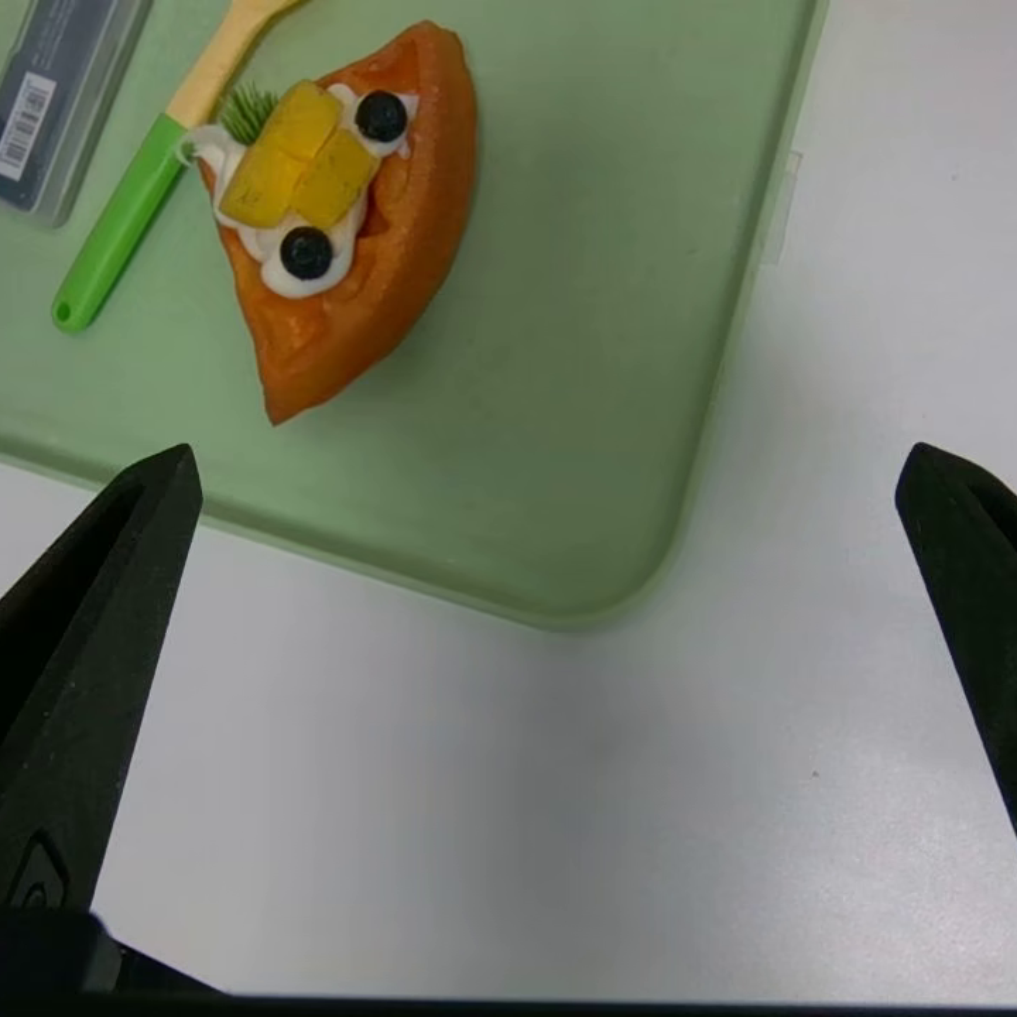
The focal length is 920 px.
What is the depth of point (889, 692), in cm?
23.2
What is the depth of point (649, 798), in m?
0.249
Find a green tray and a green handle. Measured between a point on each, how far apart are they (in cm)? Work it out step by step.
Green tray: pixel (488, 478), depth ≈ 26.4 cm
Green handle: pixel (154, 167), depth ≈ 28.6 cm
Gap in the image plane ≈ 14.3 cm
Depth gap = 28.6 − 26.4 = 2.2 cm
Straight-line distance = √(gap in the image plane² + depth gap²) = √(14.3² + 2.2²) = 14.5 cm
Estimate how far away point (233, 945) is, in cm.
28.5
